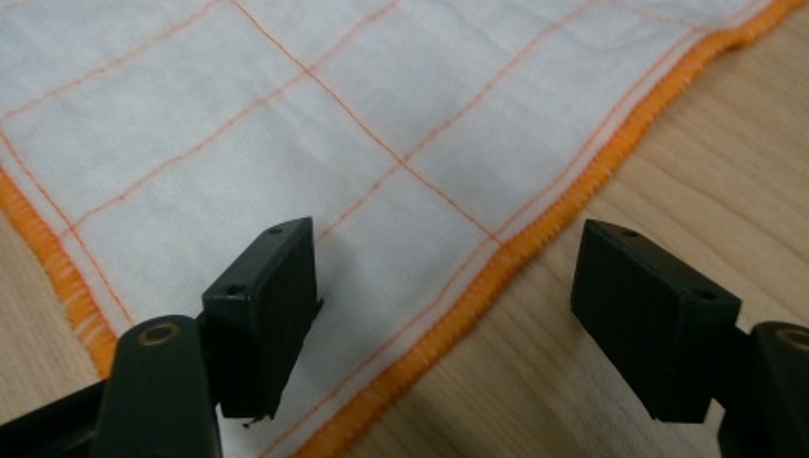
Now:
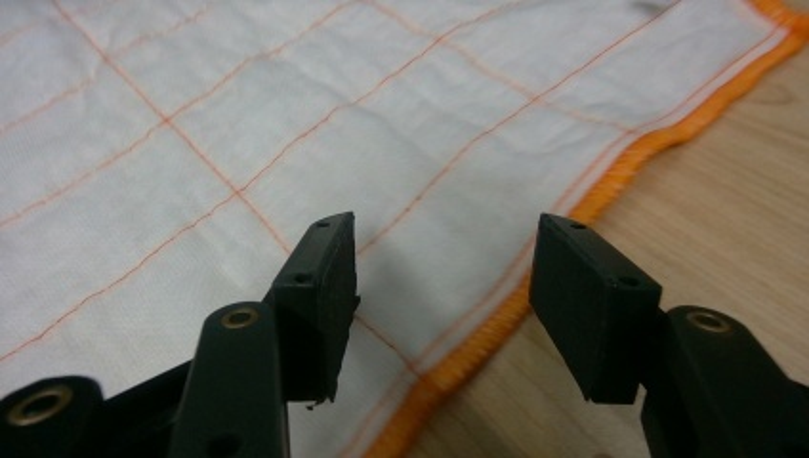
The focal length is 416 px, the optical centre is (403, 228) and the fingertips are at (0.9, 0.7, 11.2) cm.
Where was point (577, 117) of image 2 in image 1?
[643, 14]
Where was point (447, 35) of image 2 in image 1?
out of view
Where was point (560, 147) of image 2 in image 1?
[628, 42]
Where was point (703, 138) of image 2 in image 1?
[761, 43]
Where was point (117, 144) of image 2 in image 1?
[174, 15]
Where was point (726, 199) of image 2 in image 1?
[777, 101]
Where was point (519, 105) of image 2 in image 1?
[587, 1]
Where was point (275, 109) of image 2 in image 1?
out of view
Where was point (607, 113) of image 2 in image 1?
[674, 11]
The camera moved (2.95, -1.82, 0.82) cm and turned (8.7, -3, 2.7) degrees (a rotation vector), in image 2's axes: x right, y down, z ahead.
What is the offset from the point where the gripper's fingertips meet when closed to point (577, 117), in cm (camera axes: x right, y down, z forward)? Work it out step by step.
Same point in image 1: (643, 14)
Lens distortion: small
Corrected for the turn = (643, 14) rotated by (-8.7, 3, -2.7) degrees = (647, 73)
Shift in x = 647 - 577 = 70 px
Pixels from centre = 647 - 403 = 244 px
Depth = (focal length * move right - pixels from centre * move ahead) / shift = (416 * 2.95 - 244 * 0.82) / 70 = (1227.2 - 200.08) / 70 = 1027.12 / 70 = 14.7 cm
Right of the camera = (x - centre x) * depth / focal length = (577 - 403) * 14.7 / 416 = 6.1 cm
Down from the camera = (y - centre y) * depth / focal length = (117 - 228) * 14.7 / 416 = -3.9 cm
From the fingertips = (right, down, depth) - fingertips = (6.1, -3.9, 14.7) - (0.9, 0.7, 11.2) = (5.2, -4.6, 3.5) cm
Would the fingertips close on that exact spot? no
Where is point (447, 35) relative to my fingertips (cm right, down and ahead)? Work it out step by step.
Same point in image 1: out of view, so can't triangulate
Depth by eye ~ 16.9 cm
Right of the camera = (x - centre x) * depth / focal length = (447 - 403) * 16.9 / 416 = 1.8 cm
Down from the camera = (y - centre y) * depth / focal length = (35 - 228) * 16.9 / 416 = -7.8 cm
From the fingertips = (right, down, depth) - fingertips = (1.8, -7.8, 16.9) - (0.9, 0.7, 11.2) = (0.9, -8.5, 5.7) cm
Would the fingertips close on that exact spot? no
